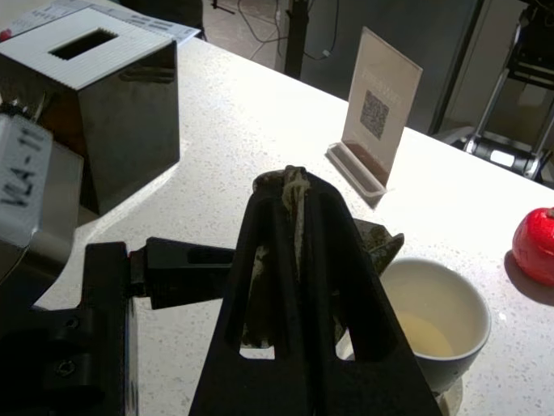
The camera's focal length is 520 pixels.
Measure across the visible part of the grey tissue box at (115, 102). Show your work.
Real size ≈ 20.4 cm
Endpoints: (51, 20), (167, 169)
Apparent size = √((167 - 51)² + (169 - 20)²) = 189 px
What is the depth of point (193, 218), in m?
0.57
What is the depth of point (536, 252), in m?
0.50
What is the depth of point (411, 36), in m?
1.69
